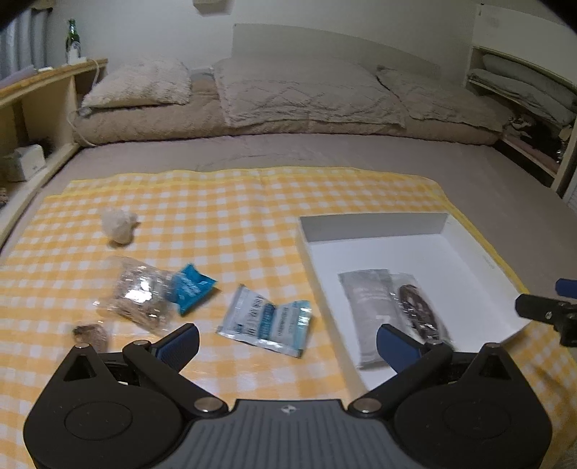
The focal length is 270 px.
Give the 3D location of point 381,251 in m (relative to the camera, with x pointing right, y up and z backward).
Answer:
(0.156, 0.021, -0.434)

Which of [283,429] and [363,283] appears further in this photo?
[363,283]

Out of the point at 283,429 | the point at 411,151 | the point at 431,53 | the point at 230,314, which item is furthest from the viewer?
the point at 431,53

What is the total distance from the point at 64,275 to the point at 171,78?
74.8cm

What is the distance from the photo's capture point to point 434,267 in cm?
41.7

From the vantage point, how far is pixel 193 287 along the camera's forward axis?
33.2 centimetres

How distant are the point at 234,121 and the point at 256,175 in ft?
1.054

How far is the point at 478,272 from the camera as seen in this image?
40.0 cm

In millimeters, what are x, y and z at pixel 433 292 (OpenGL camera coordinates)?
(228, -44, -377)

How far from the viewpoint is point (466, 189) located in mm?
680

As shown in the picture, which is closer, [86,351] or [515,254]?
[86,351]

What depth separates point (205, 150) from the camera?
697 millimetres

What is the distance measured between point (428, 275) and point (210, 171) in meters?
0.519

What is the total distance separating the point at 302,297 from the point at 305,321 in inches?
2.28

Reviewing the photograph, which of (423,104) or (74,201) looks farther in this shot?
(423,104)

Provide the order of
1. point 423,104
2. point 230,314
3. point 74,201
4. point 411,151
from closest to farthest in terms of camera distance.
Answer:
point 230,314 → point 74,201 → point 411,151 → point 423,104

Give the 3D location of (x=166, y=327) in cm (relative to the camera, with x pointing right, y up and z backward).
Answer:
(-14.7, -7.7, -29.8)

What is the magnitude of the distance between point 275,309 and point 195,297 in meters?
0.105

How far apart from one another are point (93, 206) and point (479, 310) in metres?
0.749

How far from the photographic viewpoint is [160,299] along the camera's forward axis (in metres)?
0.299

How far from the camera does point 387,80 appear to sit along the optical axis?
1025 mm

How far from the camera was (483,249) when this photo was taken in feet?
1.271

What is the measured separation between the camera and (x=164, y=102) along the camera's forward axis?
70.9 cm
